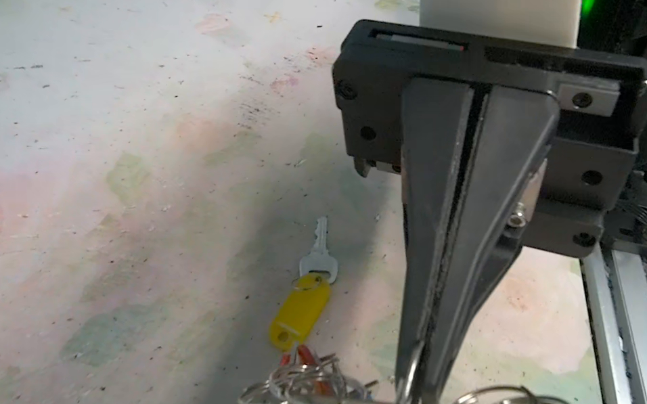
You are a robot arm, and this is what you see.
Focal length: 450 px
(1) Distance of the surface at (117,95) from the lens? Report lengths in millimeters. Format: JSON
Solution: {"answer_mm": 426}
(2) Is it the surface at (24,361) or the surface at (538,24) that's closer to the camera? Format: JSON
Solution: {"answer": "surface at (538,24)"}
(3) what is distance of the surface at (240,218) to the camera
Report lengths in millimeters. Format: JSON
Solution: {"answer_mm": 337}
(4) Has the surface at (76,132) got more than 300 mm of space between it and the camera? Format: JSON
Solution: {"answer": true}
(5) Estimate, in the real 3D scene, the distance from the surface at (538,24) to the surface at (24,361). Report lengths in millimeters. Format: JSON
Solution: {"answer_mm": 295}
